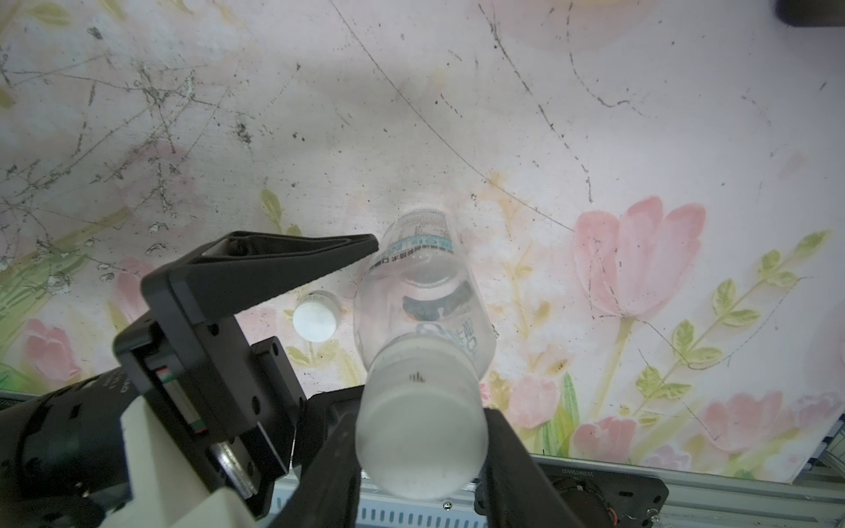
Prompt: will need to grip the loose cap located at (315, 314), how wide is it
Response: A gripper closing on the loose cap located at (315, 314) needs an opening of about 0.039 m.

Prompt: I'm trying to figure out if the loose cap located at (315, 314) or the held cap located at (421, 425) is closer to the camera. Which?
Response: Comparing the loose cap located at (315, 314) and the held cap located at (421, 425), the smaller distance from the camera belongs to the held cap.

